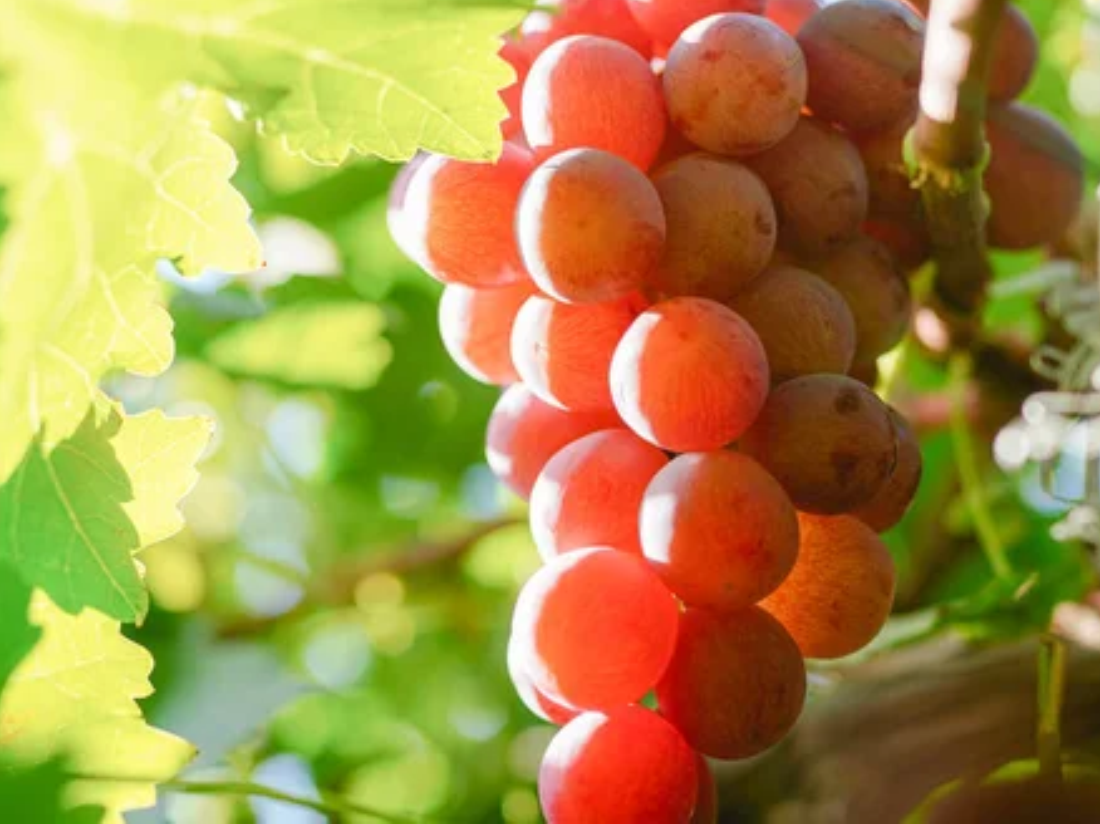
The scene depth at the point at (659, 76) is 35.3 centimeters.
The z-distance from the camera to the red grape located at (719, 531) is 31.3 centimeters.
Seen from the camera, the single grape located at (596, 629) lies at a depth of 31.5 centimeters.
The point at (679, 651) and the single grape located at (596, 629) are 1.5 centimeters apart.
The scene depth at the point at (679, 651) is 32.3 centimeters.
